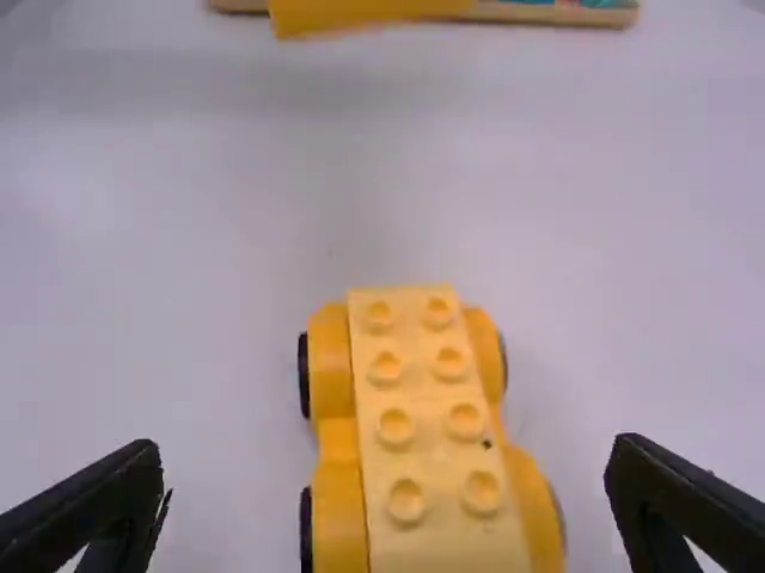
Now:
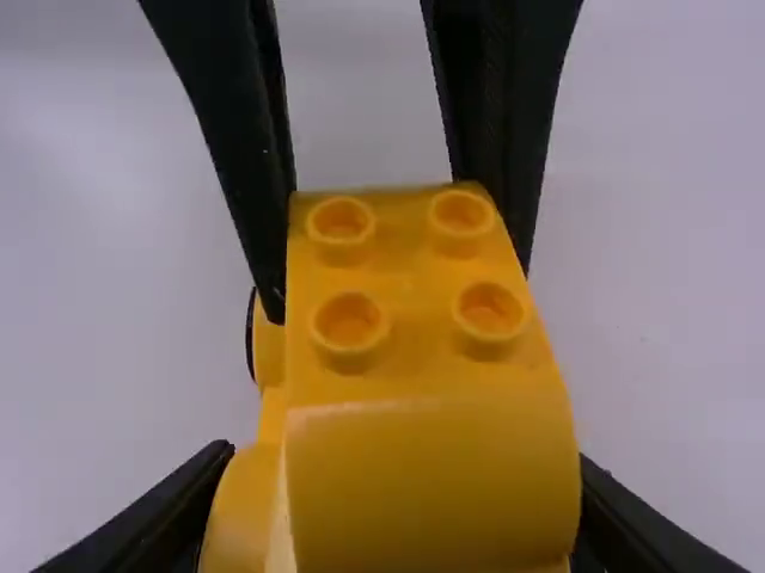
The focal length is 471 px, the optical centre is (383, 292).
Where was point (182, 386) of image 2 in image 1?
[246, 393]
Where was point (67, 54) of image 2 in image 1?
[92, 112]
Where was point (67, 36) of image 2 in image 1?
[88, 95]
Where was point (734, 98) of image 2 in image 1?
[647, 161]
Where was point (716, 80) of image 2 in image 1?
[633, 146]
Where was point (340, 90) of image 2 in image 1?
[339, 149]
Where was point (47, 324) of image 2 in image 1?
[122, 348]
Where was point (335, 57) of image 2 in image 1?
[331, 121]
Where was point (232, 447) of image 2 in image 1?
on the gripper
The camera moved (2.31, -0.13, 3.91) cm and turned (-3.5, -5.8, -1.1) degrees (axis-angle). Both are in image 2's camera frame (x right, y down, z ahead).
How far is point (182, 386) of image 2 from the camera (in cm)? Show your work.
In image 1: (246, 393)
Lens distortion: small
Without the rotation = (246, 393) rotated by (3.5, 5.8, 1.1) degrees = (296, 359)
Parallax in x = 296 - 182 = 114 px
Pixels from centre = 296 - 383 = -87 px
Depth = (focal length × move right - pixels from centre × move ahead) / parallax = (471 × 2.31 - (-87) × 3.91) / 114 = (1088.01 - (-340.17)) / 114 = 1428.18 / 114 = 12.5 cm
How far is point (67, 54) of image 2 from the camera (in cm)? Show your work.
In image 1: (92, 112)
Lens distortion: small
Without the rotation = (92, 112) rotated by (3.5, 5.8, 1.1) degrees = (152, 84)
Parallax in x = 152 - 67 = 85 px
Pixels from centre = 152 - 383 = -231 px
Depth = (focal length × move right - pixels from centre × move ahead) / parallax = (471 × 2.31 - (-231) × 3.91) / 85 = (1088.01 - (-903.21)) / 85 = 1991.22 / 85 = 23.4 cm
